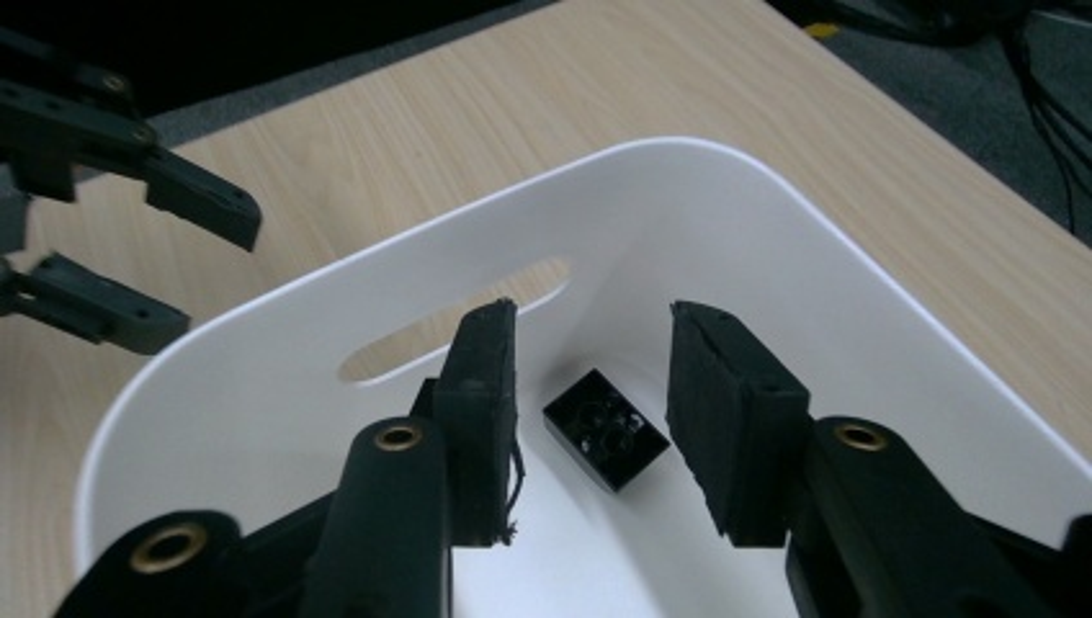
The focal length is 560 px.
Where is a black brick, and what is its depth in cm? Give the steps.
Pixel: (606, 428)
Edges: (564, 391), (642, 469)
Size in pixels = √((642 − 564)² + (469 − 391)²) = 110 px
True size ≈ 4.6 cm
Depth = focal length × true size ÷ size in pixels = 560 × 4.6 ÷ 110 = 23.4 cm
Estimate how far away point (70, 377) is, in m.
0.285
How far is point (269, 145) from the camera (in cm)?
36.2
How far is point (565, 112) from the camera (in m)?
0.372
